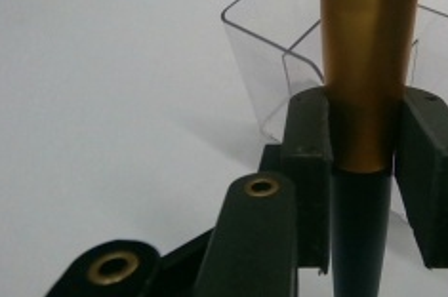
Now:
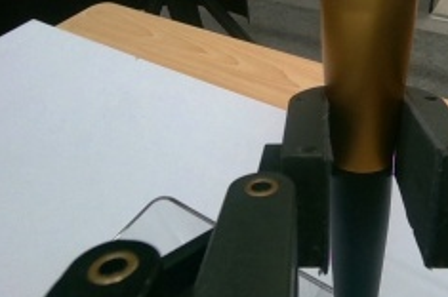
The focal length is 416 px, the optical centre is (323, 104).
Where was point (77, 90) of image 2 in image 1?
out of view
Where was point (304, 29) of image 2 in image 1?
out of view
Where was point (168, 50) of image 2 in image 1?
out of view
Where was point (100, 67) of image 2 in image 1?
out of view
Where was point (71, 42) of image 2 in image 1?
out of view
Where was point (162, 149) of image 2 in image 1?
out of view
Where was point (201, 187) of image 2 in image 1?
[292, 11]
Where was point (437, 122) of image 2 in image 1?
on the gripper
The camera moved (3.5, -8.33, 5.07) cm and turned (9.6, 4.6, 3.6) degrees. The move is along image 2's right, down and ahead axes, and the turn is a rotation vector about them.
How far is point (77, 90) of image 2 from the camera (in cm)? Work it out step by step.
Same point in image 1: out of view, so can't triangulate
Depth by eye ≈ 42.1 cm
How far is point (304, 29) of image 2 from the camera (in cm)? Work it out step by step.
Same point in image 1: out of view, so can't triangulate
Depth by eye ≈ 174.8 cm
